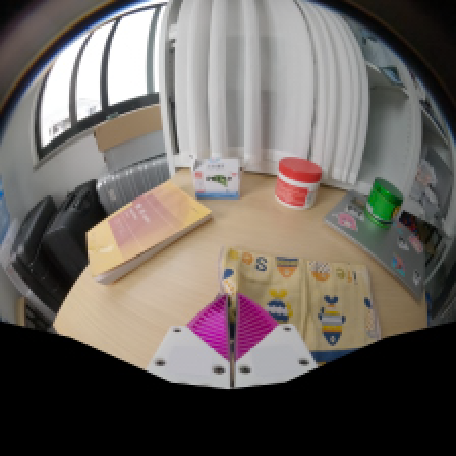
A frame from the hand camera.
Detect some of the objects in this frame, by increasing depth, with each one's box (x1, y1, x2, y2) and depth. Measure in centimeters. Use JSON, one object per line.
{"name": "white red-lidded jar", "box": [275, 157, 322, 210], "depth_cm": 32.3}
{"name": "yellow book", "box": [86, 181, 212, 285], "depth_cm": 33.4}
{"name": "small white box", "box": [191, 159, 240, 200], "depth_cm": 37.2}
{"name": "cardboard box", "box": [94, 104, 167, 173], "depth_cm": 58.8}
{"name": "silver suitcase", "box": [96, 155, 171, 214], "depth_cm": 65.5}

